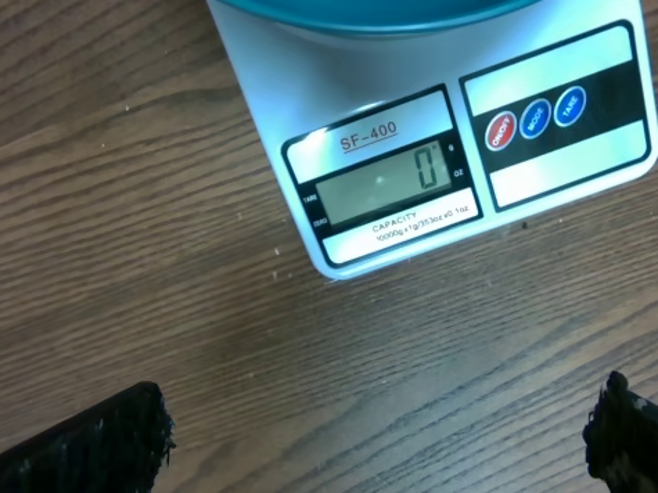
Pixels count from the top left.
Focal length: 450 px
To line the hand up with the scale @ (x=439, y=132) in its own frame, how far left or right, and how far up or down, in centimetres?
2.1 centimetres to the right, 3.6 centimetres up.
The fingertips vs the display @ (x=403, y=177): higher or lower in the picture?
Lower.
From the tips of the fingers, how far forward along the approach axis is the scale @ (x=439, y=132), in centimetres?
10.8 centimetres.
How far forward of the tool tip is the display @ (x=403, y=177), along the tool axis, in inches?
4.1 inches.
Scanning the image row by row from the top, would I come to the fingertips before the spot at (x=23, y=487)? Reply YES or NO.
YES.
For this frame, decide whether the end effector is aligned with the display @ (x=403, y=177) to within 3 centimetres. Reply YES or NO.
YES.
